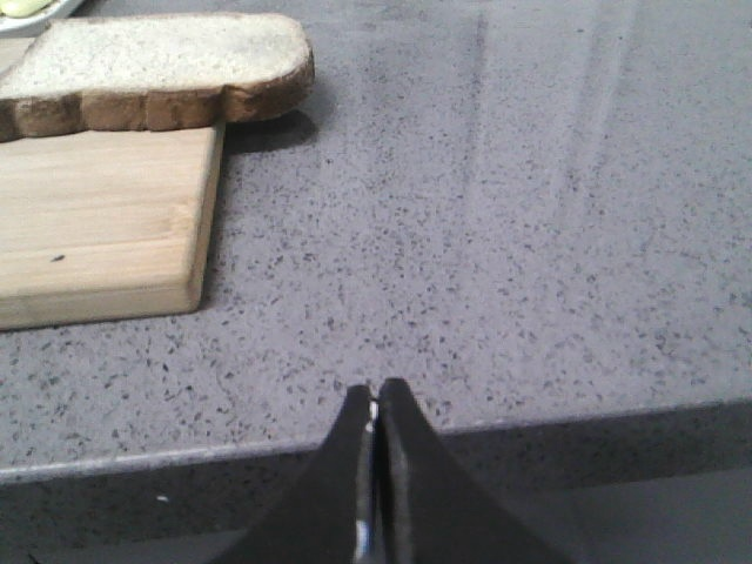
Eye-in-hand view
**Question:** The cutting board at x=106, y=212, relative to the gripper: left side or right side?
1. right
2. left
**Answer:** 2. left

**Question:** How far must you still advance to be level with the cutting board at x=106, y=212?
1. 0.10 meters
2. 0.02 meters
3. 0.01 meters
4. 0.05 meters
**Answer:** 1. 0.10 meters

